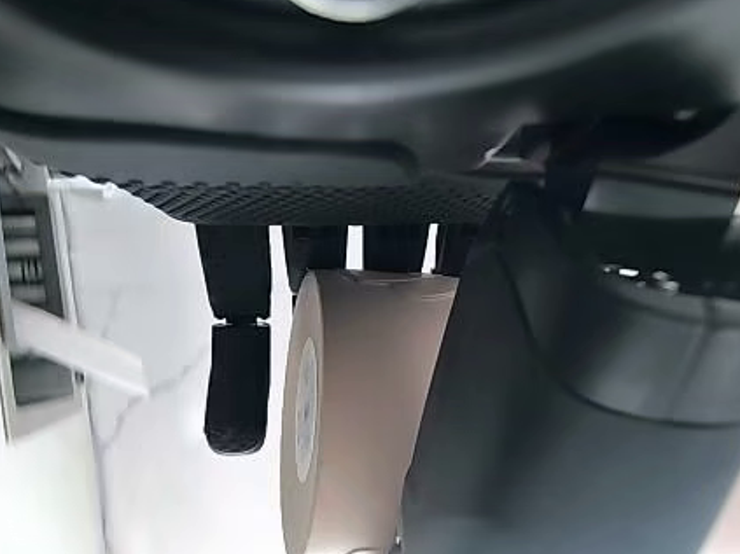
For the surface at x=658, y=509 and the surface at x=18, y=441, whose distance to the camera is larger? Answer: the surface at x=18, y=441
Does the surface at x=219, y=159 fall at a range of less than 3 centimeters from the camera? Answer: no
nearer the camera? the surface at x=139, y=189 or the surface at x=11, y=413 Answer: the surface at x=139, y=189
Can you tell how far the surface at x=322, y=467 is from the camera in centimetres? Round it. Answer: approx. 9 centimeters
What's the depth of the surface at x=543, y=450 in this frame in centimetres? Round it. Answer: approx. 6 centimeters
Report the point-to-point distance between the surface at x=322, y=467 and the surface at x=543, y=450. Answer in centimetres. Round it. Answer: approx. 4 centimeters
What is the true 3D distance from the surface at x=658, y=509 to the surface at x=139, y=189 in centimetres? Round it. Answer: approx. 8 centimeters
